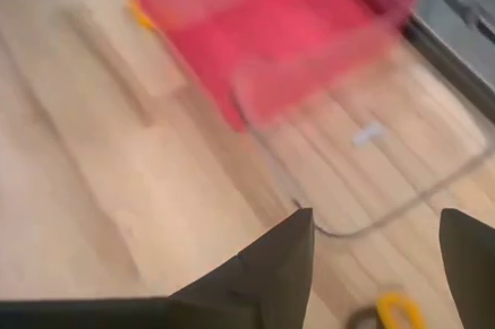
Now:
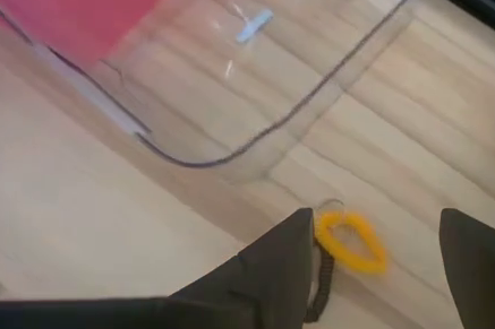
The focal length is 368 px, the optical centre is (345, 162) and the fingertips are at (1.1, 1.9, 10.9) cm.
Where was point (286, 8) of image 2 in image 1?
[396, 128]
